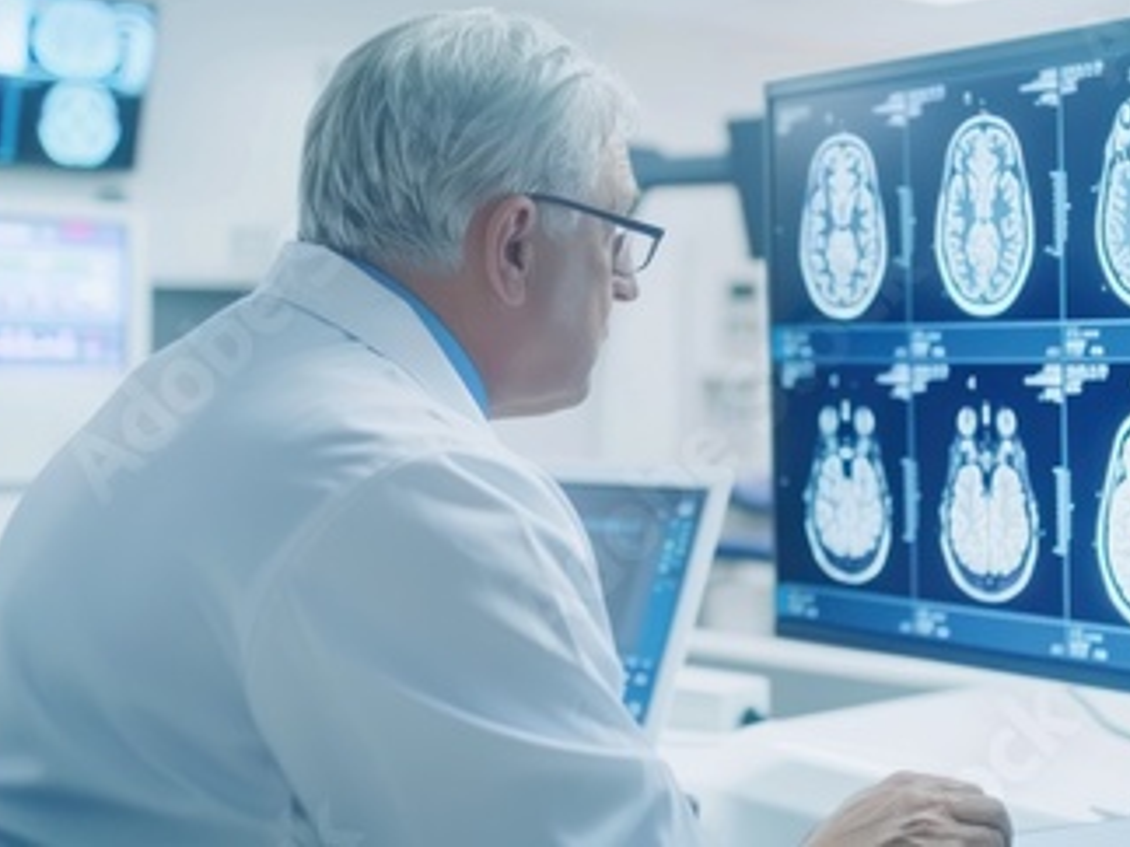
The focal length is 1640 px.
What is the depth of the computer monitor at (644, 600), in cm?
130.1
